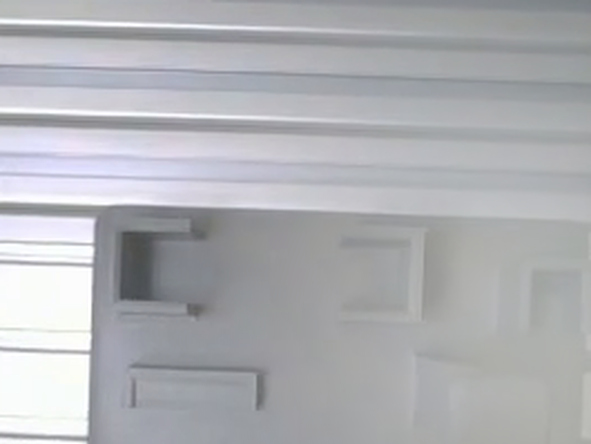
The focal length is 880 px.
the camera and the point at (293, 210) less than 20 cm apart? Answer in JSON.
{"result": false}
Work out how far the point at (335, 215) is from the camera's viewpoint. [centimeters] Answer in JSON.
{"result_cm": 39.3}
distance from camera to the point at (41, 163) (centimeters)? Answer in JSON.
{"result_cm": 40.0}
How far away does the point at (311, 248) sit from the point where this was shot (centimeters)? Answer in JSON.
{"result_cm": 39.1}
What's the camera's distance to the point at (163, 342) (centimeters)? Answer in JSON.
{"result_cm": 38.4}
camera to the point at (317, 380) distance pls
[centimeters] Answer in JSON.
{"result_cm": 38.3}
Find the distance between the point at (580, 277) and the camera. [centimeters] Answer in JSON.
{"result_cm": 35.2}
